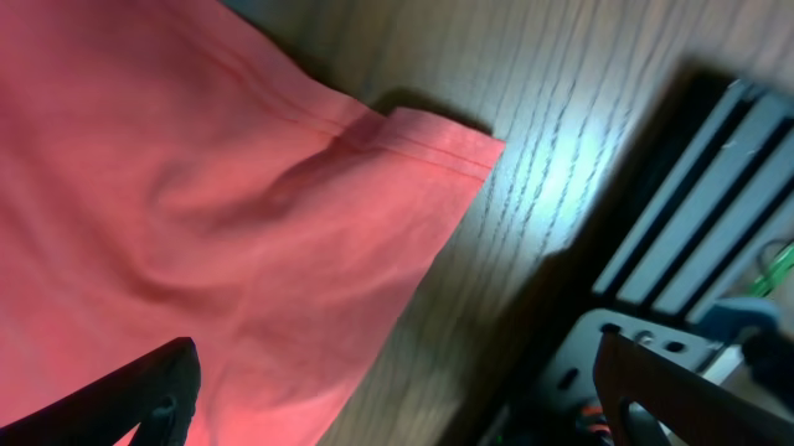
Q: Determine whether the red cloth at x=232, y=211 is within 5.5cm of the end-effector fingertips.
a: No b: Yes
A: a
